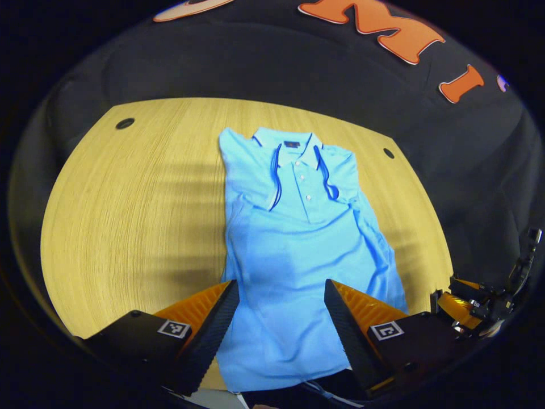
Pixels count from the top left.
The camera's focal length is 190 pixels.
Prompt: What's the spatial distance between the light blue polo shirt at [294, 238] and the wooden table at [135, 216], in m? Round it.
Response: 0.26 metres.

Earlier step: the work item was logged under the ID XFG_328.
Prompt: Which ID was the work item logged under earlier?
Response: XFG_328

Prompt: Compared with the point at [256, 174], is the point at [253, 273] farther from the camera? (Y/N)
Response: N.

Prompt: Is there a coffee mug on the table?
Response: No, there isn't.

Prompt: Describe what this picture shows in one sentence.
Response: A light blue polo shirt is laid out on a light wooden table in front of a dark backdrop, with black and orange gripper fingers reaching in from below.

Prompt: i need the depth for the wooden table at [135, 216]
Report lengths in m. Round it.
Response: 0.23 metres.

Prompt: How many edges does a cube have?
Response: 12 edges

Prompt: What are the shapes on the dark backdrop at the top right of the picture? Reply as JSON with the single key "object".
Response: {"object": "orange letters"}

